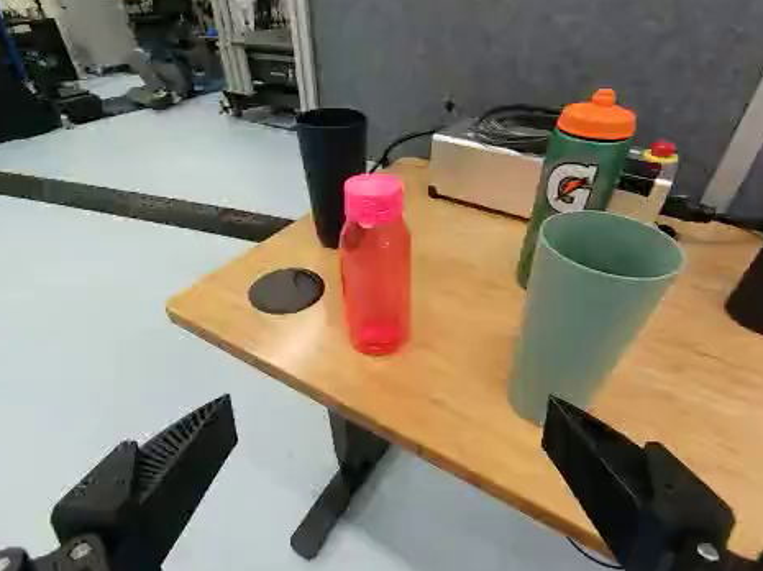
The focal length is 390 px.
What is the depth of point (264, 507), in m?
0.91
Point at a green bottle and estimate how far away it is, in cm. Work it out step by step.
Position in the image: (593, 135)
Opposite edges: (540, 179), (607, 201)
Apparent size = √((607 − 540)² + (201 − 179)²) = 71 px
Real size ≈ 6.9 cm
Distance from the camera = focal length × real size ÷ apparent size = 390 × 6.9 ÷ 71 = 37.9 cm
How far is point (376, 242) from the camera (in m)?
0.32
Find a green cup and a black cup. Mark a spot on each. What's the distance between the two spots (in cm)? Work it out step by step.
Green cup: at (575, 284), depth ≈ 24.1 cm
Black cup: at (333, 135), depth ≈ 44.6 cm
Difference across the image ≈ 25.9 cm
Depth difference = 44.6 − 24.1 = 20.5 cm
Distance = √(difference across the image² + depth difference²) = √(25.9² + 20.5²) = 33.0 cm
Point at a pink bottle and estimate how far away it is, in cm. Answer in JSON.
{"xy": [373, 242], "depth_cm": 32.2}
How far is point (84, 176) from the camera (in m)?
2.44
